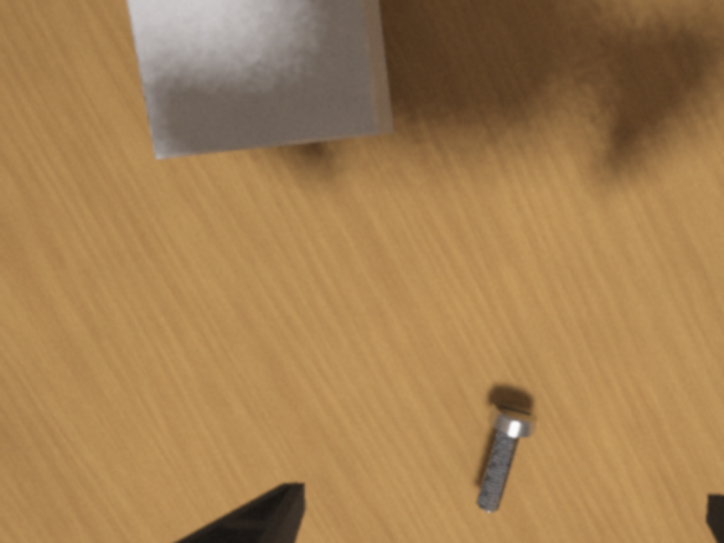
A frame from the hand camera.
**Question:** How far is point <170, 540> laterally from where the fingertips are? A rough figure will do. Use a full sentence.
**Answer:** Compared with the fingertips, point <170, 540> sits off to the side by 11cm left.

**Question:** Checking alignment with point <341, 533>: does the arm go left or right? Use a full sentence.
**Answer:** To bring the tool in line with point <341, 533>, nudge it left.

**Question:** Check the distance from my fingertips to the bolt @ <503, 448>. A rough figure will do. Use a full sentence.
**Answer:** The Euclidean distance from the gripper fingertips to the bolt @ <503, 448> is 10cm.

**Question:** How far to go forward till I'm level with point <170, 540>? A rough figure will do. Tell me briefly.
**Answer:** The axial distance from the jaws to point <170, 540> is 11cm.

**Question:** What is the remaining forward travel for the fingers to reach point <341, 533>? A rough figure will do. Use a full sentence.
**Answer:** The forward offset of point <341, 533> from the gripper's fingertips along the tool axis is 11cm.

